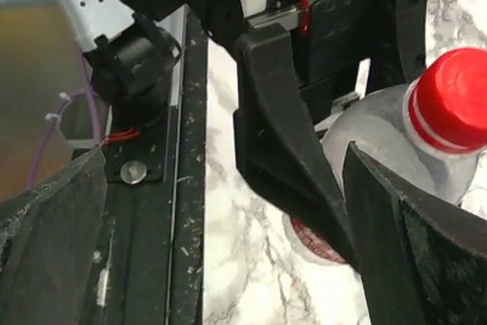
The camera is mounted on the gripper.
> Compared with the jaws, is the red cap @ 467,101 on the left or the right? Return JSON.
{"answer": "right"}
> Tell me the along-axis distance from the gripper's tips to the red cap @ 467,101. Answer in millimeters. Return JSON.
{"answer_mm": 13}
